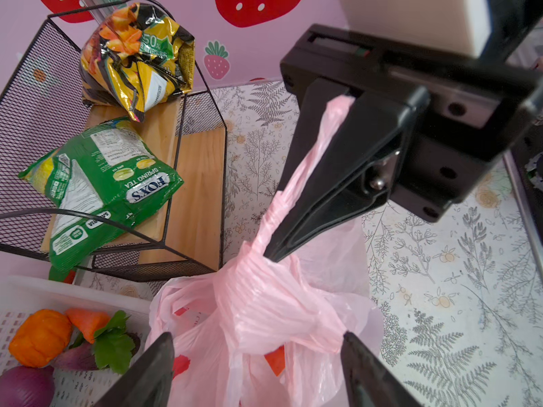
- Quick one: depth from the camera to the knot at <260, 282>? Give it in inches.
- About 3.5 inches
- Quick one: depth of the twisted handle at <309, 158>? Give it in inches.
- About 3.9 inches
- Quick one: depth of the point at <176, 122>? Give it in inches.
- About 11.5 inches
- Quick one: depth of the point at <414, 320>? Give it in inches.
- About 11.9 inches
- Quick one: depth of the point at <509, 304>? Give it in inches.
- About 11.6 inches
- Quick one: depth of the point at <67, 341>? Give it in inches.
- About 13.0 inches
